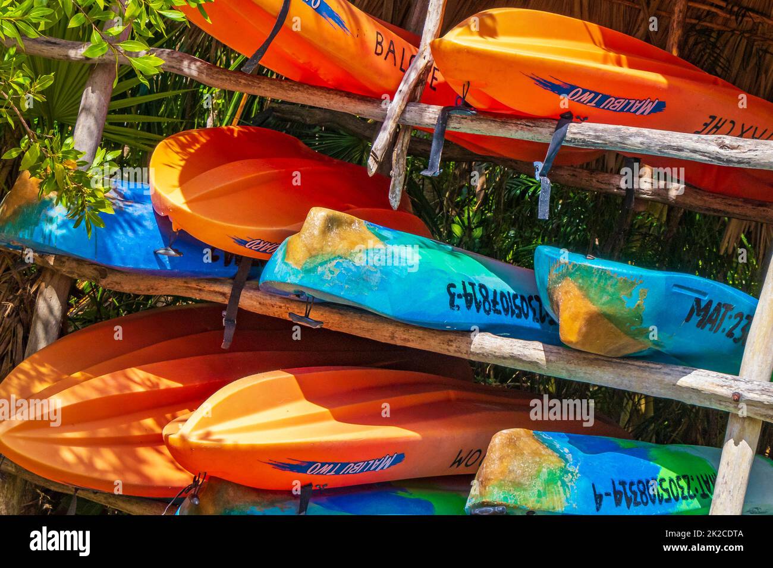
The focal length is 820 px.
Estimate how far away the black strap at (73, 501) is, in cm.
360.5
